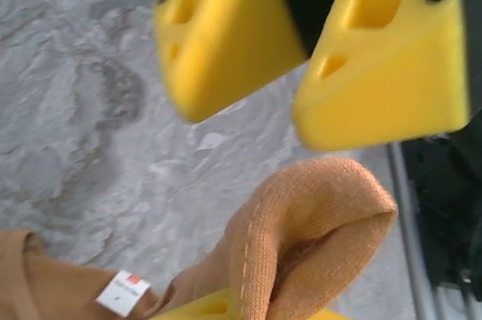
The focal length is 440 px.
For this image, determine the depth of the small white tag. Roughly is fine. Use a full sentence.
The distance from the camera to the small white tag is 32cm.
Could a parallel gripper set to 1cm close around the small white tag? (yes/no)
no
